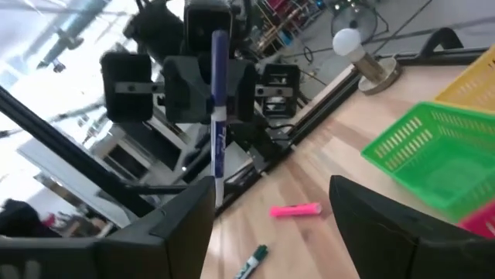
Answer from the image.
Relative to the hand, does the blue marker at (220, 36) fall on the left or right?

Left, I think.

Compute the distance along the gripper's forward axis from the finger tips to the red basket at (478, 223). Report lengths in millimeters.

Approx. 73 mm.

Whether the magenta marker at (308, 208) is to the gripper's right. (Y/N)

Y

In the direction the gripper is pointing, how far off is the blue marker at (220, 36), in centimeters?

About 8.2 cm.

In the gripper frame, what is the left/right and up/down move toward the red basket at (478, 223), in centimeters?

To line the gripper up with the red basket at (478, 223) in its own frame, it should move 17.9 cm to the right and 8.0 cm down.

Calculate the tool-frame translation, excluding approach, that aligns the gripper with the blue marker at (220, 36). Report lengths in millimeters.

To center the blue marker at (220, 36) on the tool axis, the gripper moves 29 mm to the left and 62 mm up.

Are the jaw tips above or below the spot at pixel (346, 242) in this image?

In the image, the jaw tips are above the spot at pixel (346, 242).

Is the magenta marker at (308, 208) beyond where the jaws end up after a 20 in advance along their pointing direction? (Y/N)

N

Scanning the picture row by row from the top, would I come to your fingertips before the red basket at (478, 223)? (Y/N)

Y.

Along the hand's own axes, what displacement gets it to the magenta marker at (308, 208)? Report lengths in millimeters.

It's 91 mm to the right, 203 mm down and 263 mm forward in the gripper's frame.

